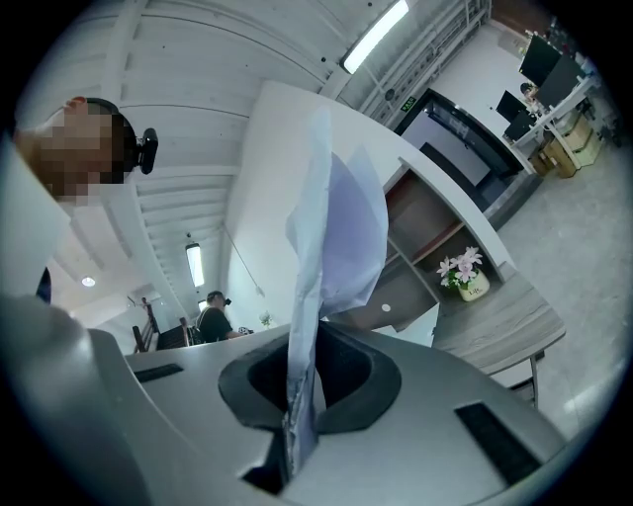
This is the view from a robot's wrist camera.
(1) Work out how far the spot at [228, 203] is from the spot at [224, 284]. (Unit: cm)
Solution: A string stretched from the spot at [228, 203] to the spot at [224, 284] would measure 208.6 centimetres.
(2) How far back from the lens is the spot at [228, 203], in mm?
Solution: The spot at [228, 203] sits 1833 millimetres from the camera.
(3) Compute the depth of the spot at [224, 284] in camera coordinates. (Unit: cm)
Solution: In this image, the depth of the spot at [224, 284] is roughly 306.8 centimetres.
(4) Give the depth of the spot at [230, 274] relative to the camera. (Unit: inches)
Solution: From the lens, the spot at [230, 274] is about 97.0 inches away.
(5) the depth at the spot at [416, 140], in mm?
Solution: From the lens, the spot at [416, 140] is about 2245 millimetres away.
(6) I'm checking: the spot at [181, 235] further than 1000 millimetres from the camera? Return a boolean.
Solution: True
